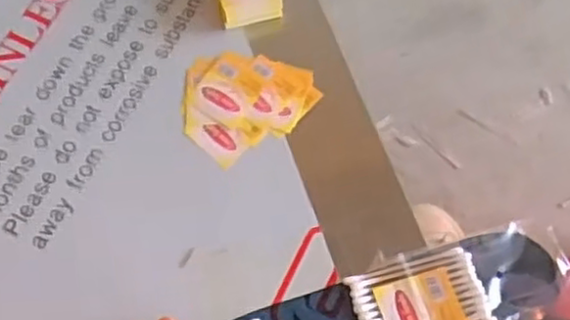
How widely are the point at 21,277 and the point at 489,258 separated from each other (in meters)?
0.27

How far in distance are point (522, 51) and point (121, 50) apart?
0.69 meters

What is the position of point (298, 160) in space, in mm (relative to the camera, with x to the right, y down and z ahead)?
(8, 0, 440)

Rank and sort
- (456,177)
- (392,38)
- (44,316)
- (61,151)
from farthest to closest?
(392,38)
(456,177)
(61,151)
(44,316)

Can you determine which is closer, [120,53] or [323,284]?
[323,284]

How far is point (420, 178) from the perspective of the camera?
92.4 centimetres

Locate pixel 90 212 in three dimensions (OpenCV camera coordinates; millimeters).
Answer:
(-118, 32, 426)

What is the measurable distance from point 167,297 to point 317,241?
9.4 centimetres

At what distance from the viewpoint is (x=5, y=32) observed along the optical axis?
47.9 cm

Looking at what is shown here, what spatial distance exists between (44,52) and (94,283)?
6.62 inches

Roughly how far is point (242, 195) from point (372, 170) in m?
0.08

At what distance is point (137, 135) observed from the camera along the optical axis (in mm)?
450

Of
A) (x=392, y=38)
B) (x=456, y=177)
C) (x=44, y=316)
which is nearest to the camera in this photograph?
(x=44, y=316)

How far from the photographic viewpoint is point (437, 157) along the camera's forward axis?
0.93 m

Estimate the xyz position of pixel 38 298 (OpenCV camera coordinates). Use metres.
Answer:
(-0.142, 0.080, 0.401)

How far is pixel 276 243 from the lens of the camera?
1.378ft

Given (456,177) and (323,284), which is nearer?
(323,284)

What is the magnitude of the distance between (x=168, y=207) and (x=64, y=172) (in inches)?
2.82

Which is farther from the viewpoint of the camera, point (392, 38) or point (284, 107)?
point (392, 38)

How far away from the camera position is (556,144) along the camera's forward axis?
94.2 cm

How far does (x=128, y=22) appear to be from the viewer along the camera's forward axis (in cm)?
48.3

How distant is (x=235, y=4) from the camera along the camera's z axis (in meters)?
0.47

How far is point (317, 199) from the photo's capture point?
1.410ft
